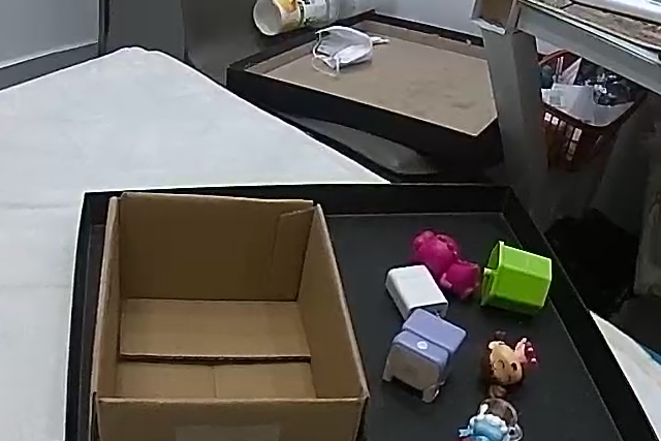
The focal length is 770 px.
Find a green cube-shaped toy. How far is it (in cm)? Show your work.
Pixel: (516, 277)
Opposite edges: (485, 270), (548, 289)
Span in the image = √((548 - 485)² + (289 - 270)²) = 66 px
Physical span ≈ 5.8 cm
Distance = focal length · physical span / span in the image = 770 · 5.8 / 66 = 67.7 cm
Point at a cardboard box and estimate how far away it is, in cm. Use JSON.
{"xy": [224, 375], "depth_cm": 57.1}
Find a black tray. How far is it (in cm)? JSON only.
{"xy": [579, 408], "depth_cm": 59.7}
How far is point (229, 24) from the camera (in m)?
1.171
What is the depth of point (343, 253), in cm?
71.2
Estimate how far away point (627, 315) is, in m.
1.088
